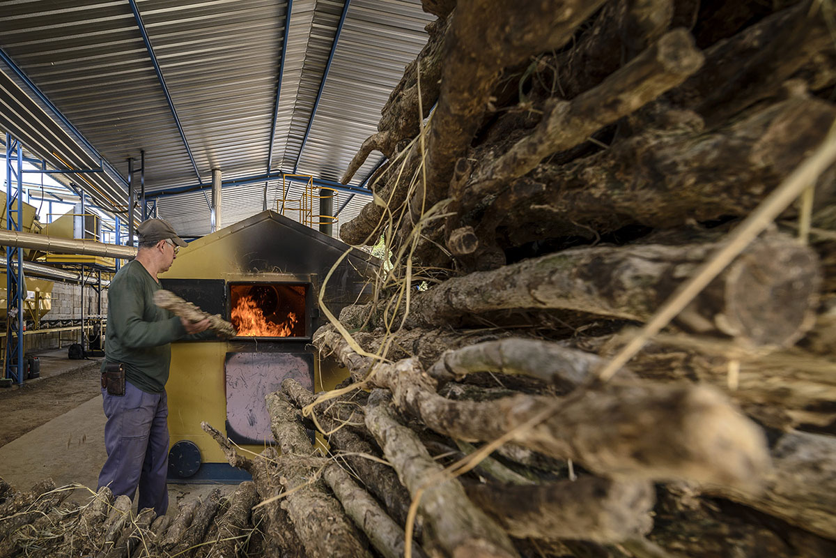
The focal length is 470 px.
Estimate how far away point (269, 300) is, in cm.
424.2
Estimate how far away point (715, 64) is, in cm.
107.3
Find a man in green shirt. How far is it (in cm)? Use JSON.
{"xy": [141, 370], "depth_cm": 254.5}
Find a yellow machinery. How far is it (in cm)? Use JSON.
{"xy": [253, 359], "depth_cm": 320.2}
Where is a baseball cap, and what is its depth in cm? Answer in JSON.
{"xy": [158, 231], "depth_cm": 272.9}
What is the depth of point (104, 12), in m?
3.876
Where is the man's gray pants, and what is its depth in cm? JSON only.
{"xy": [137, 447], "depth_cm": 249.1}
